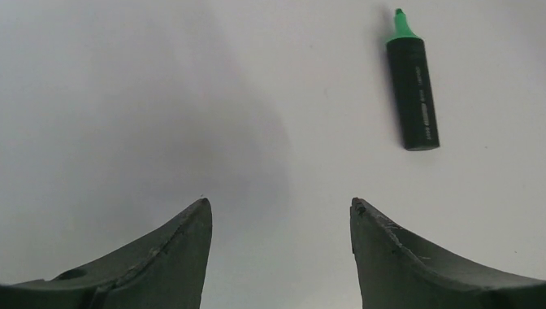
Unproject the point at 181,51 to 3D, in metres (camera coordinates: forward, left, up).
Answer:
(0.198, 0.051, 0.057)

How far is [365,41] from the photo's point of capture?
0.237 m

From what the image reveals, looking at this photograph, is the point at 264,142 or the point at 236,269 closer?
the point at 236,269

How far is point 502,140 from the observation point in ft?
0.812

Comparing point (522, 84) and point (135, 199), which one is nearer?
point (135, 199)

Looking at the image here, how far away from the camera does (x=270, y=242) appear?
183 millimetres

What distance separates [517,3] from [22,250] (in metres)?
0.388

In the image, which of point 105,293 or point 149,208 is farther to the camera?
point 149,208

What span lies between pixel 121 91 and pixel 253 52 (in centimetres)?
7.7

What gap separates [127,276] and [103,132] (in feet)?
0.396

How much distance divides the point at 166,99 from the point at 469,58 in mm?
222

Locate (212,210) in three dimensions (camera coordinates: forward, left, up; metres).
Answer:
(0.180, 0.031, -0.029)

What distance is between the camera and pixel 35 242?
0.509 ft

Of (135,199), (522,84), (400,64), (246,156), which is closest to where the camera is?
(135,199)

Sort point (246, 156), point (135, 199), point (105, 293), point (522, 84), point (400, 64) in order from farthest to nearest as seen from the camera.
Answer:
point (522, 84)
point (400, 64)
point (246, 156)
point (135, 199)
point (105, 293)

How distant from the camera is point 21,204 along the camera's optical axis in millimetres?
158

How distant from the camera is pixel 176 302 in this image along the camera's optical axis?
9.9cm

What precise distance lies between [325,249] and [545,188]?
18.3 cm

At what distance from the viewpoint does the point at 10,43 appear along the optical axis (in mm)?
175

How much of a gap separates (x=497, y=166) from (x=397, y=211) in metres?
0.092

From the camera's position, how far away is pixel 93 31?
0.188 meters

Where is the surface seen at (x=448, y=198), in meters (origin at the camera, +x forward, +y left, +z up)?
(0.221, -0.114, -0.029)

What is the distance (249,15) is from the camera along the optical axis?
0.711 feet
